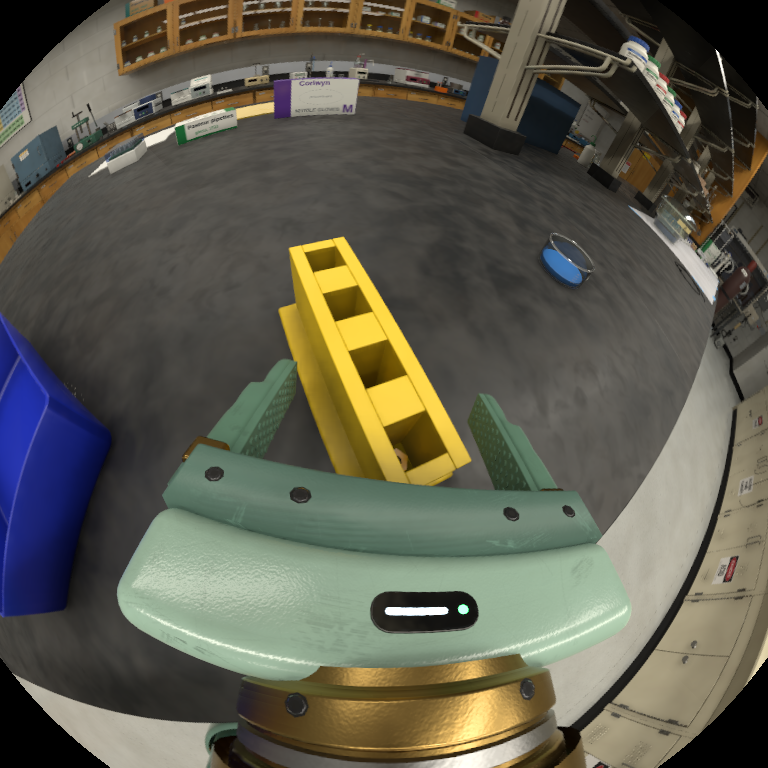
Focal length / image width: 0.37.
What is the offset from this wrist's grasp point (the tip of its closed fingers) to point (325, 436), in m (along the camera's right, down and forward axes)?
(-0.036, 0.026, 0.009)

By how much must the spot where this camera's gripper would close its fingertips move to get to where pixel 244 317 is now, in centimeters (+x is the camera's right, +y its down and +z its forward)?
(-10.9, -5.6, 4.4)

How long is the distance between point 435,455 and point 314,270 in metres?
0.133

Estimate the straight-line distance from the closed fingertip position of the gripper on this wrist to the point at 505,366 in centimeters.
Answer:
11.2

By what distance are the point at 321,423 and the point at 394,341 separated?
6.9 cm

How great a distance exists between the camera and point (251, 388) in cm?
11.0

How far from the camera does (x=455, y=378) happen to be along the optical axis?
0.199 m

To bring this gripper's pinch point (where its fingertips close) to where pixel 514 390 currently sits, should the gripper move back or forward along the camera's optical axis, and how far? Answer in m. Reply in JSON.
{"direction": "forward", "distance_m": 0.049}

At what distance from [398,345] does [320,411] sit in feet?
0.223

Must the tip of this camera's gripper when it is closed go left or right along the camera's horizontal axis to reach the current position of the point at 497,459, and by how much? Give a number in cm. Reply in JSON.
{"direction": "right", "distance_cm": 4.8}

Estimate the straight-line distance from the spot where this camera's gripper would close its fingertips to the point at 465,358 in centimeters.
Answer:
8.5

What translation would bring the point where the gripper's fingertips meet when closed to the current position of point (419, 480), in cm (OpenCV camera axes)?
(1.2, 3.2, -4.8)

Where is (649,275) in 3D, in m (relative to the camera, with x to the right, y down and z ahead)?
(0.600, -0.245, 0.407)

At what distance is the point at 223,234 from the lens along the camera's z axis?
240mm

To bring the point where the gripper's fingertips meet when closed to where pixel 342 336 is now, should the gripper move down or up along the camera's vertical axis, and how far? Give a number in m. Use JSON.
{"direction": "up", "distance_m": 0.027}

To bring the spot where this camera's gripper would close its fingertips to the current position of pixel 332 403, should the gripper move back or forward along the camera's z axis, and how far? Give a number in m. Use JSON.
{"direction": "forward", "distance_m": 0.019}

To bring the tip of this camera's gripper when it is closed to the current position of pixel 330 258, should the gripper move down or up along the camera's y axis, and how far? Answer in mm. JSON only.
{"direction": "up", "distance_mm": 85}

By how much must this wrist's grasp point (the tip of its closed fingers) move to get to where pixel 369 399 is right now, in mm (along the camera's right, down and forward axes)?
(-8, 1, -36)

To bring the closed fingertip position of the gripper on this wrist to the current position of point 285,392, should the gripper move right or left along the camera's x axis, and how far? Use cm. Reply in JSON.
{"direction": "left", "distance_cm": 4.7}

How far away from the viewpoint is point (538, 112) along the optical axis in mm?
666
